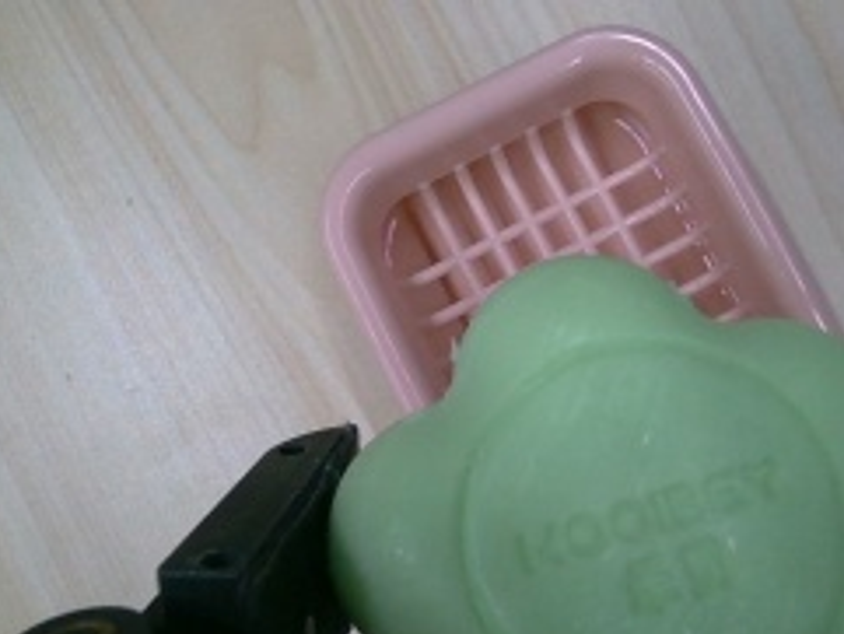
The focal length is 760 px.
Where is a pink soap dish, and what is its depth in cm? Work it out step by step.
Pixel: (572, 159)
Edges: (377, 345), (743, 162)
Apparent span = sqrt((743 - 377)^2 + (345 - 162)^2) = 409 px
True span ≈ 8.3 cm
Distance from the camera = focal length * true span / apparent span = 760 * 8.3 / 409 = 15.4 cm
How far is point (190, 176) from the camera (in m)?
0.19
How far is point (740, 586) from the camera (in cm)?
6.8
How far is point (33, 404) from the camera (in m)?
0.19
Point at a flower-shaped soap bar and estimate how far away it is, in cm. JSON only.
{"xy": [614, 569], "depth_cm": 6.8}
